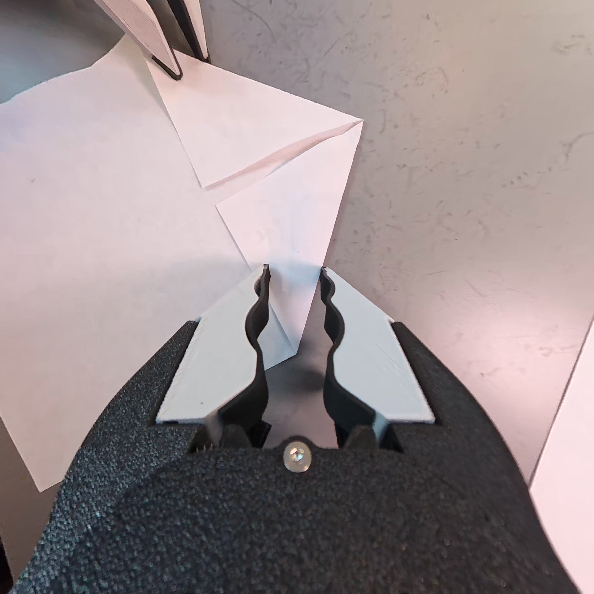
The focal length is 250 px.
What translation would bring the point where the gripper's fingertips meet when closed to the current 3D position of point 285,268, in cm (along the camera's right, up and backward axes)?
(-0.7, 0.3, -0.3)

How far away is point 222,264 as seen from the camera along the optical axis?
0.155 metres

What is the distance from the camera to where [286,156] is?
0.513ft

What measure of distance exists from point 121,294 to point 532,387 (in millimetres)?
261

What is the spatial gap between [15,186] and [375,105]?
0.755ft

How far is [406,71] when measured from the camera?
0.515 feet

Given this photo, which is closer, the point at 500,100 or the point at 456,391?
the point at 456,391

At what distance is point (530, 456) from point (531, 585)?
0.169 meters

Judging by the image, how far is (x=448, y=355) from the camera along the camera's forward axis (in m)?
0.155

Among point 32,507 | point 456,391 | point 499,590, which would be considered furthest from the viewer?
point 32,507

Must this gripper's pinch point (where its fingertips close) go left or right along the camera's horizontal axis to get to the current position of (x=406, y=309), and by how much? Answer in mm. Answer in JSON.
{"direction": "right", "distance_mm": 68}

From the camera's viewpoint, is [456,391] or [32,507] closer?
[456,391]

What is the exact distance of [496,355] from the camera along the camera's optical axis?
0.155 metres

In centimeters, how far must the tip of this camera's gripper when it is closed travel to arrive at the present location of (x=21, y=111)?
19.9

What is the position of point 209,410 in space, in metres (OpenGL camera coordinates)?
(-0.023, -0.029, -0.064)

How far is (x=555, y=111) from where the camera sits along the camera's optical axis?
157 mm

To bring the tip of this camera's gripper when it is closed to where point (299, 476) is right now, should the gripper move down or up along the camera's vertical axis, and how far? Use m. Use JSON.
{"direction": "down", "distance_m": 0.050}

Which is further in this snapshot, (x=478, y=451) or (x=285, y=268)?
(x=285, y=268)

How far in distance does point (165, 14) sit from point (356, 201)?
6.59 inches

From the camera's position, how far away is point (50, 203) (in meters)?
0.154

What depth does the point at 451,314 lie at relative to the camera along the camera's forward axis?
15.5 cm

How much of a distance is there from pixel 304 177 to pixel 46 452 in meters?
0.232

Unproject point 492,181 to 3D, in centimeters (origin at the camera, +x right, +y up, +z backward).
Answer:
(12.2, 7.3, -15.6)

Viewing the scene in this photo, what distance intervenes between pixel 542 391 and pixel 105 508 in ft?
0.715

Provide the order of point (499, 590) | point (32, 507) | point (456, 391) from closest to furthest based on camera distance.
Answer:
point (499, 590)
point (456, 391)
point (32, 507)

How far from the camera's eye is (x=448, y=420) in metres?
0.063

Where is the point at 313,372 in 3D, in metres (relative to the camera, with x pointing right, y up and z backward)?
(0.010, -0.047, -0.154)
